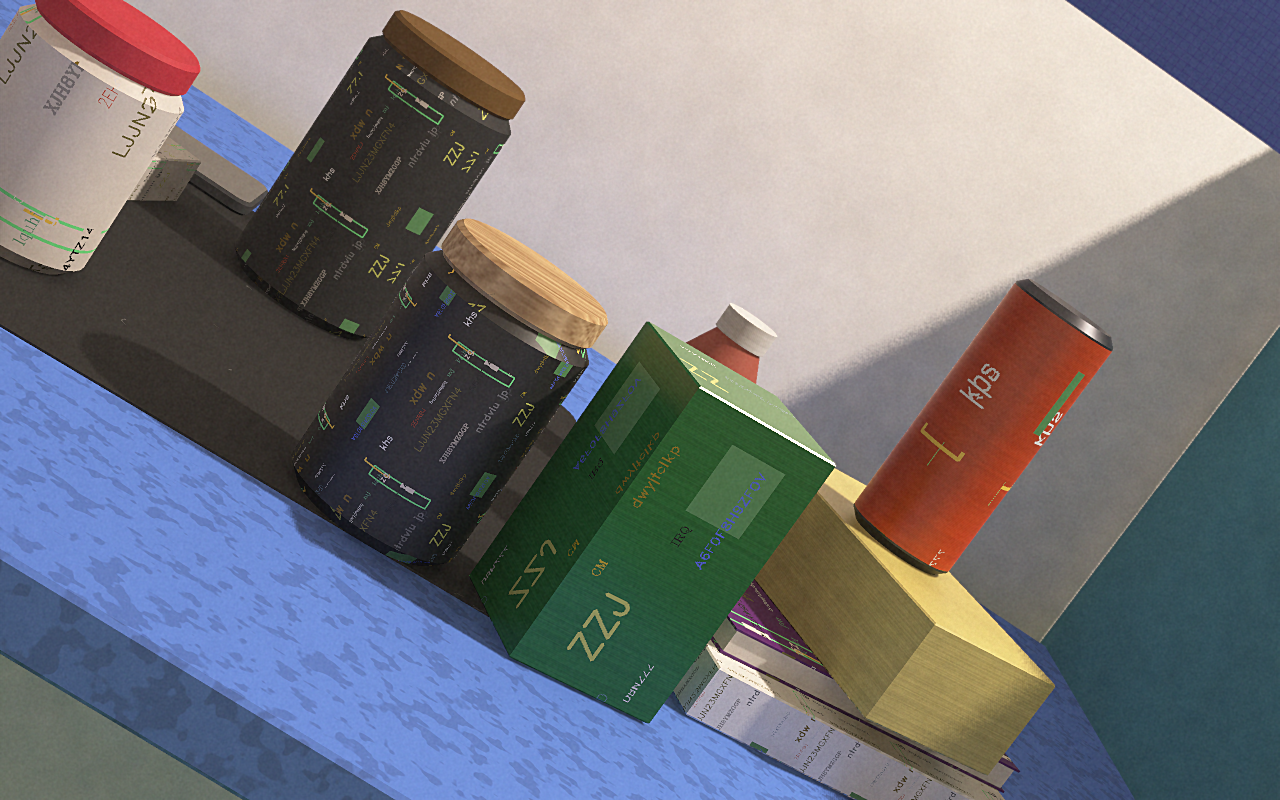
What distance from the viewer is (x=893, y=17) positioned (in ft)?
5.10

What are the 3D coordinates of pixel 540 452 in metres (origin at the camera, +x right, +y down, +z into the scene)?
(-0.052, 0.027, 1.229)

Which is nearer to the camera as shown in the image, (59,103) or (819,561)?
(59,103)

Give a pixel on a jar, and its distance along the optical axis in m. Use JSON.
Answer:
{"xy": [378, 176], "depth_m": 1.148}

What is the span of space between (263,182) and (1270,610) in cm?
63.7

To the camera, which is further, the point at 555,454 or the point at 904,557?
the point at 904,557

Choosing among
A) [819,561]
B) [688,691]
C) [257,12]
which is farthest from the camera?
[257,12]

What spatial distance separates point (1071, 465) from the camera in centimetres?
163.4

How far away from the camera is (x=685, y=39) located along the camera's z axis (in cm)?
155.3

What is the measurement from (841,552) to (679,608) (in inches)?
5.81

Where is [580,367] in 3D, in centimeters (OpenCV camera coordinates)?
(-2.3, -1.3, 92.8)

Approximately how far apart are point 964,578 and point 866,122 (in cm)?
32.8

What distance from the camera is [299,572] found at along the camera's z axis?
0.86 m

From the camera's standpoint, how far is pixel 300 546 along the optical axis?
0.88 metres

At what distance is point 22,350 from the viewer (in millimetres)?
882

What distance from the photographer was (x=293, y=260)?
115.9 cm

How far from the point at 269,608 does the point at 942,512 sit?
36.2 centimetres

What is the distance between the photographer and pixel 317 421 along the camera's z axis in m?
0.94
